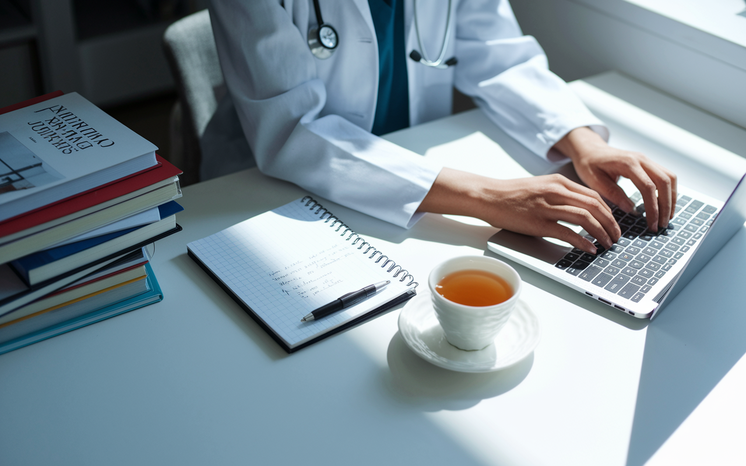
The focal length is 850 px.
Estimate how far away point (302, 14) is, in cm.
118.7
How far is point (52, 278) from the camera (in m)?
0.87
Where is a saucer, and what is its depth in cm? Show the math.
Pixel: (461, 359)
Edge pixels: (399, 331), (536, 345)
Apparent size = sqrt((536 - 399)^2 + (345 - 331)^2) = 138 px
Actual size: about 14.8 cm
Depth = focal length * actual size / apparent size = 850 * 14.8 / 138 = 91.2 cm
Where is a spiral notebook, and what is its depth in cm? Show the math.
Pixel: (301, 270)
Edge pixels: (186, 247), (412, 292)
Apparent size = sqrt((412 - 186)^2 + (292 - 247)^2) = 230 px
Actual size: about 27.3 cm
Depth = focal length * actual size / apparent size = 850 * 27.3 / 230 = 100.9 cm
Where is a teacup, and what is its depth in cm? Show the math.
Pixel: (473, 317)
Edge pixels: (464, 349), (482, 256)
Apparent size = sqrt((482 - 464)^2 + (349 - 256)^2) = 95 px
Actual size: about 9.8 cm
Depth = focal length * actual size / apparent size = 850 * 9.8 / 95 = 87.7 cm
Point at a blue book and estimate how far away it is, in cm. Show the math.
Pixel: (95, 248)
Edge pixels: (19, 274), (182, 209)
Apparent size = sqrt((182 - 19)^2 + (274 - 209)^2) = 175 px
Actual size: about 18.3 cm
Depth = focal length * actual size / apparent size = 850 * 18.3 / 175 = 88.9 cm
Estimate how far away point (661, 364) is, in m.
0.91
